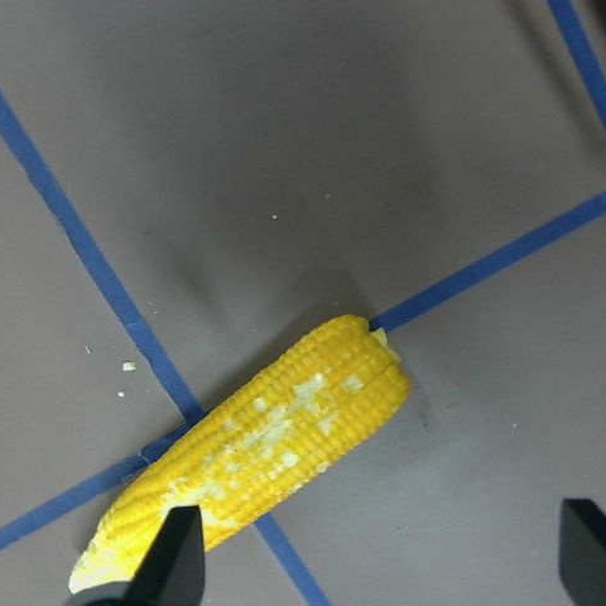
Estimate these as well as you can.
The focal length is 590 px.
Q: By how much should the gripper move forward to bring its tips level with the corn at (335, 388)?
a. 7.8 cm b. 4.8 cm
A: a. 7.8 cm
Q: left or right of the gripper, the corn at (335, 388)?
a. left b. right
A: a. left
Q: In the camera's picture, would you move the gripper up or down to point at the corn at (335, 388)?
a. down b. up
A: b. up
